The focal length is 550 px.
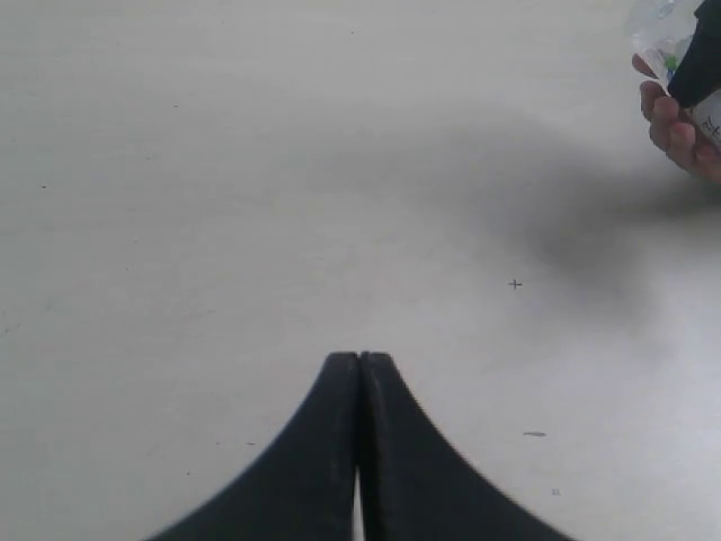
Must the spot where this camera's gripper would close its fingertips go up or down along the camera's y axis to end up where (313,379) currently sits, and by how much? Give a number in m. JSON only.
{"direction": "down", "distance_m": 0.047}

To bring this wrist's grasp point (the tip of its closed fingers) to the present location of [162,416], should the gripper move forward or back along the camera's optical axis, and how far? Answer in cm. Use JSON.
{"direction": "forward", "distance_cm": 18.2}

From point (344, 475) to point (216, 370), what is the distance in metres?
0.264

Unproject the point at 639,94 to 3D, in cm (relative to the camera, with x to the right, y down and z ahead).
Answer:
(28.7, -15.4, 57.2)

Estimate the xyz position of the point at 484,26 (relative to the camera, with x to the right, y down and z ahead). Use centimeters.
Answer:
(13.8, -23.8, 60.6)

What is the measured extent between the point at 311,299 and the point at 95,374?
0.131 metres

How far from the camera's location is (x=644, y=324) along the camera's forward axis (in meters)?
0.395

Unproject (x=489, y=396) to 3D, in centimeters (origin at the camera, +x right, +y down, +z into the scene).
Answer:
(8.0, 9.2, 34.0)

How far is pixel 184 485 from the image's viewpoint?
284 mm

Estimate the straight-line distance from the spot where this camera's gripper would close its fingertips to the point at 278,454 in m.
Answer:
0.044

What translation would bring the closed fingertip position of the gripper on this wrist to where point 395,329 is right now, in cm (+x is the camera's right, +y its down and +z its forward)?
(2.3, 2.3, 23.8)

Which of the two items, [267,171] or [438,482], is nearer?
[438,482]

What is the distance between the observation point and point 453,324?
0.367 metres

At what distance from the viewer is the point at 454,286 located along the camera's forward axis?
15.21 inches

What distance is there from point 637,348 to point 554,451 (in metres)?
0.105

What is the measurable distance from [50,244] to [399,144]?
0.269m

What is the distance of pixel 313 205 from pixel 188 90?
0.514ft

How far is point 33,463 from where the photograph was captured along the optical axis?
27.8cm

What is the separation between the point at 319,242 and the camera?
390mm

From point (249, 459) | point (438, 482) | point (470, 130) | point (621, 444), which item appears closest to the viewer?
point (438, 482)

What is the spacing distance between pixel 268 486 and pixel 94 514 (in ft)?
0.826

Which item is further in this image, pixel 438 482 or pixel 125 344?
pixel 125 344

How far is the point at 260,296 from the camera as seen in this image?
356 millimetres

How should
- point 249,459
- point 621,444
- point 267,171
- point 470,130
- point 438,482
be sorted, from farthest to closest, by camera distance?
point 470,130 > point 267,171 > point 621,444 > point 249,459 > point 438,482

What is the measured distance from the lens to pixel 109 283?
13.58 inches

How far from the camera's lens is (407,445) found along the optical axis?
0.080m

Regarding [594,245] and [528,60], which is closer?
[594,245]
